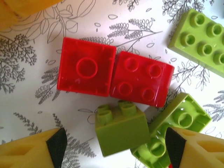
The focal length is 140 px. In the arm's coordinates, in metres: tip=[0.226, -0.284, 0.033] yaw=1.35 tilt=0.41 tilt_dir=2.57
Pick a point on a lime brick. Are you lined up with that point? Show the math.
Lime brick: at (120, 131)
Going straight down, the gripper lands at: (115, 134)
Gap right in the picture ≈ 0.001 m
Gap up in the picture ≈ 0.006 m
Picture right, in the arm's axes = (cos(yaw), sin(yaw)) = (cos(1.35), sin(1.35)) = (0.219, 0.976)
Picture up, in the arm's axes = (-sin(yaw), cos(yaw)) = (-0.976, 0.219)
Move = gap right × picture right + gap up × picture up = 0.001 × (0.219, 0.976) + 0.006 × (-0.976, 0.219) = (-0.006, 0.002) m
Target = tip + move = (0.226, -0.284) + (-0.006, 0.002) = (0.220, -0.282) m
Distance to move = √((-0.006)² + 0.002²) = 0.006 m
Lined up (within 0.02 m)? 0.006 < 0.02, so yes
